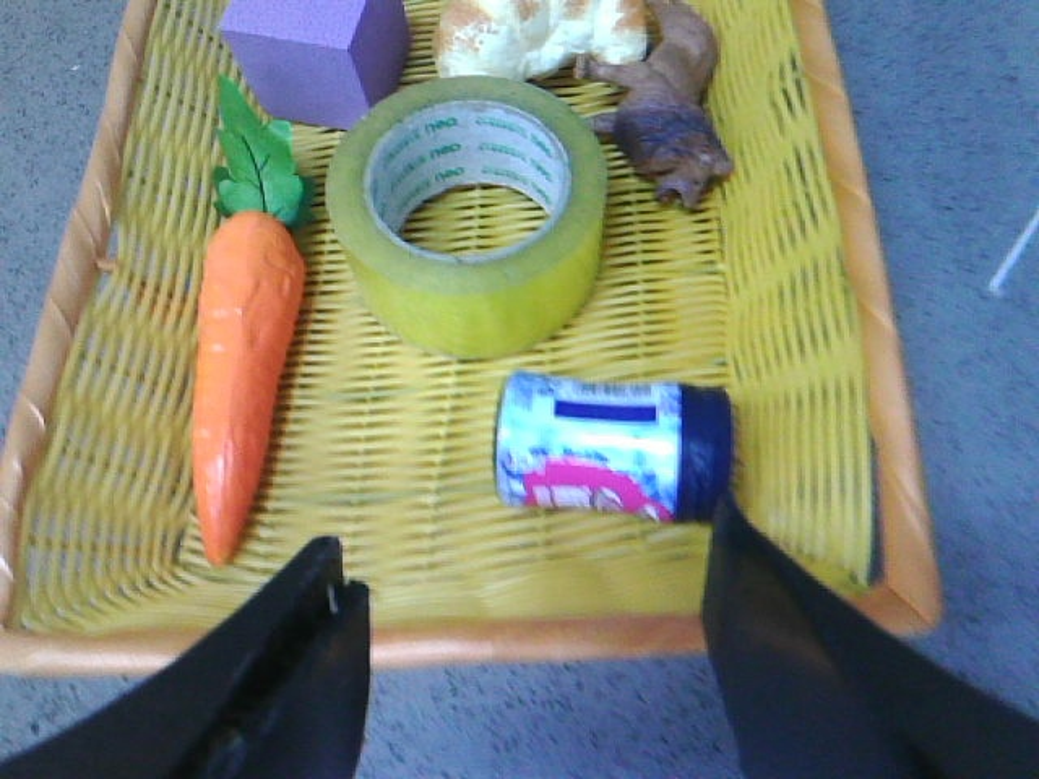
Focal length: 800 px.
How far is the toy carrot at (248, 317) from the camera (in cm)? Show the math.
Physical size: about 18.0 cm
Opposite edges: (225, 561), (267, 122)
Size in pixels = sqrt((267 - 225)^2 + (561 - 122)^2) = 441 px
Distance = focal length * physical size / size in pixels = 800 * 18.0 / 441 = 32.7 cm
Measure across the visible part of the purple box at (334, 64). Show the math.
Physical size: about 7.9 cm
Opposite edges: (241, 64), (403, 64)
Size in pixels = 403 - 241 = 162 px
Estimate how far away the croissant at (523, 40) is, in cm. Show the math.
Physical size: about 9.6 cm
Opposite edges: (434, 40), (646, 40)
Size in pixels = 646 - 434 = 212 px
Distance = focal length * physical size / size in pixels = 800 * 9.6 / 212 = 36.2 cm
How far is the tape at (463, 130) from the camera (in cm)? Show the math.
Physical size: about 12.0 cm
Opposite edges: (466, 77), (466, 357)
Size in pixels = 357 - 77 = 280 px
Distance = focal length * physical size / size in pixels = 800 * 12.0 / 280 = 34.3 cm
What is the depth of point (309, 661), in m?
0.092
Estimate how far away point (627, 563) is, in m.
0.279
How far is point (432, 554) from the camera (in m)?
0.299
